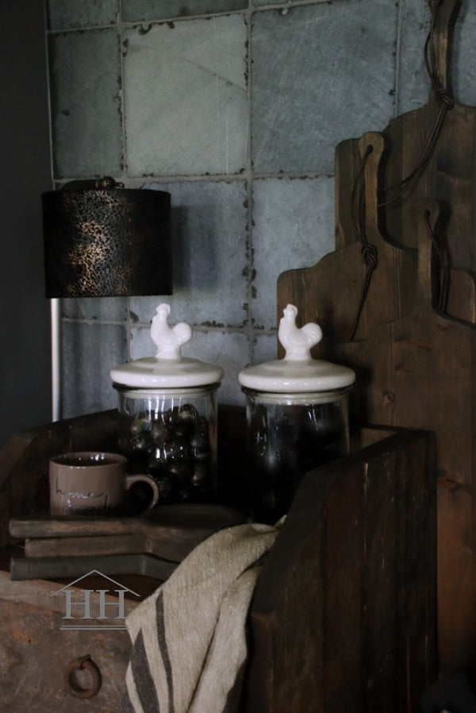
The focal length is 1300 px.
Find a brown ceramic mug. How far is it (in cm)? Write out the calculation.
Position in the image: (91, 483)
Edges: (50, 483), (155, 483)
Apparent span = 155 - 50 = 105 px
Physical span: about 11.7 cm
Depth = focal length * physical span / apparent span = 1300 * 11.7 / 105 = 144.9 cm
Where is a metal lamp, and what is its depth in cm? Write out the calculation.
Position in the image: (103, 248)
Edges: (53, 420), (134, 189)
Apparent span = sqrt((134 - 53)^2 + (420 - 189)^2) = 245 px
Physical span: about 31.0 cm
Depth = focal length * physical span / apparent span = 1300 * 31.0 / 245 = 164.5 cm
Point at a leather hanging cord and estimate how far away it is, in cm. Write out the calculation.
Position in the image: (361, 234)
Edges: (353, 337), (366, 148)
Apparent span = sqrt((366 - 353)^2 + (337 - 148)^2) = 189 px
Physical span: about 23.4 cm
Depth = focal length * physical span / apparent span = 1300 * 23.4 / 189 = 161.0 cm
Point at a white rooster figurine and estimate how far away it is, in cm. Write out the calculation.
Position in the image: (168, 334)
Edges: (161, 304), (174, 358)
Apparent span = sqrt((174 - 161)^2 + (358 - 304)^2) = 56 px
Physical span: about 6.7 cm
Depth = focal length * physical span / apparent span = 1300 * 6.7 / 56 = 155.5 cm
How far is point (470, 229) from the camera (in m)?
1.543
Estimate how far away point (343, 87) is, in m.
1.642
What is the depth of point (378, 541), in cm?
137.4
